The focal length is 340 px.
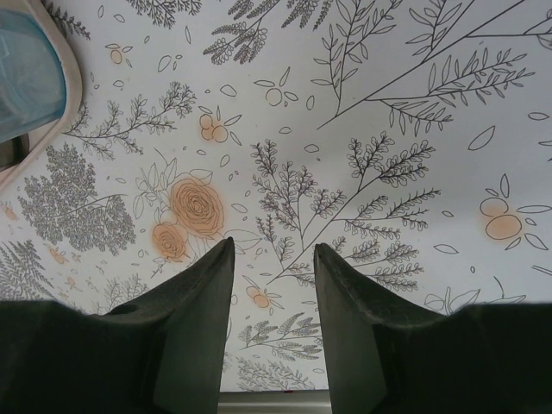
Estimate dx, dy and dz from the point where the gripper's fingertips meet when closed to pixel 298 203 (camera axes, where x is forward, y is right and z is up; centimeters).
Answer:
(2.5, 1.3, 2.0)

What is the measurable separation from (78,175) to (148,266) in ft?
0.268

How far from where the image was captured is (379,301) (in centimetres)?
8.3

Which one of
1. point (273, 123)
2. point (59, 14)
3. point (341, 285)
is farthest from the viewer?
point (59, 14)

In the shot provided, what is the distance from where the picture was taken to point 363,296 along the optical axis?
0.087 metres

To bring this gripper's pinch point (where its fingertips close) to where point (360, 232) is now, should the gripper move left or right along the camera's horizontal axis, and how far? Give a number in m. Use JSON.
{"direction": "right", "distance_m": 0.042}

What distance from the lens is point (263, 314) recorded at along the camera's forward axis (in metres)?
0.221

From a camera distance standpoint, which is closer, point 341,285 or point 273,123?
point 341,285

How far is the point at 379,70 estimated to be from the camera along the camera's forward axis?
5.25 inches

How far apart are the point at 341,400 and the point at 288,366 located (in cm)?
15.9

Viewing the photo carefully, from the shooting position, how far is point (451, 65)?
4.84 inches

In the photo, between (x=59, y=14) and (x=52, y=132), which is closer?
(x=59, y=14)

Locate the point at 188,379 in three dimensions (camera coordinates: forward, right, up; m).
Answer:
(0.074, -0.020, -0.038)

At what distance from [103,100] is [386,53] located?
16.1cm

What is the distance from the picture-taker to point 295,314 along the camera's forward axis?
0.687 feet

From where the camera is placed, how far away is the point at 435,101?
130 mm

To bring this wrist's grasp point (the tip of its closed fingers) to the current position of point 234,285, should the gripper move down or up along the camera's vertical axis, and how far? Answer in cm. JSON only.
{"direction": "down", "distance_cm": 3.2}

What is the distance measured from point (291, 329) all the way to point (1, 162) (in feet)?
0.756

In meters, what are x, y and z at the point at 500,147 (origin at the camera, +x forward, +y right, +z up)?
(0.128, 0.085, 0.022)

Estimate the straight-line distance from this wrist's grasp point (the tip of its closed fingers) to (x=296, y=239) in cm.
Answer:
3.8

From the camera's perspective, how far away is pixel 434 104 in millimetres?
131

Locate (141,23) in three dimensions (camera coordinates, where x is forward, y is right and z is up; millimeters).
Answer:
(167, -68, 90)

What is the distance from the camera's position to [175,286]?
3.65 inches

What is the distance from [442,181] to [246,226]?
10.5 centimetres

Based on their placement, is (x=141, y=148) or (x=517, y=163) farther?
(x=141, y=148)

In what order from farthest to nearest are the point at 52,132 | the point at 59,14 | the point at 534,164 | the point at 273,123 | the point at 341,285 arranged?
the point at 52,132
the point at 59,14
the point at 273,123
the point at 534,164
the point at 341,285

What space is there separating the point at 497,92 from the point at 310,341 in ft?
0.551
